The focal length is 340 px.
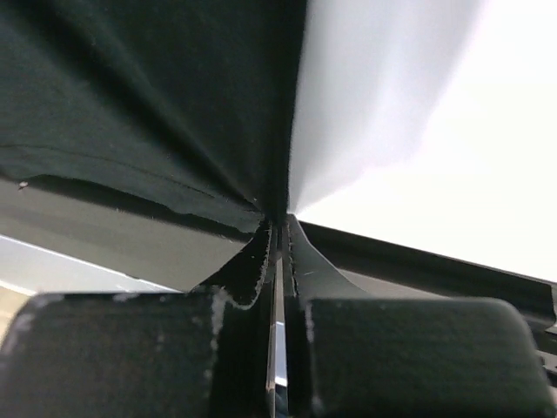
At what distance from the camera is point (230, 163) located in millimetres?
165

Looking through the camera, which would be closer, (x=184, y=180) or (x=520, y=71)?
(x=520, y=71)

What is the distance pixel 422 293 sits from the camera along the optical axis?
0.540ft

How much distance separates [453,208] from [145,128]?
0.489 ft

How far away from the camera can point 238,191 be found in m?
0.173

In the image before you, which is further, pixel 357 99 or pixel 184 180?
pixel 184 180

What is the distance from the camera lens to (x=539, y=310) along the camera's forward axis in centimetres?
15.8

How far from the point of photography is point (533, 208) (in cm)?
11.8

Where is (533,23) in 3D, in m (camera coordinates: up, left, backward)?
(0.044, -0.060, -0.079)

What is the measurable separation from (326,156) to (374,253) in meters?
0.061

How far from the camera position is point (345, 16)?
92 millimetres

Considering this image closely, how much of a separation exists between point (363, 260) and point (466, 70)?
10.6 cm

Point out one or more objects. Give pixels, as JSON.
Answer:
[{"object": "cloth", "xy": [149, 96]}]

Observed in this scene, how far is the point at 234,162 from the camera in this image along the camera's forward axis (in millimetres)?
164

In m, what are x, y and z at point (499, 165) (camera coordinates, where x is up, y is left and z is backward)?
(0.014, -0.072, -0.108)

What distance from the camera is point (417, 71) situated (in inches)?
3.72

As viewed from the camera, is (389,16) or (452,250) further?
(452,250)

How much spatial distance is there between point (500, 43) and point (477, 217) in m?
0.075
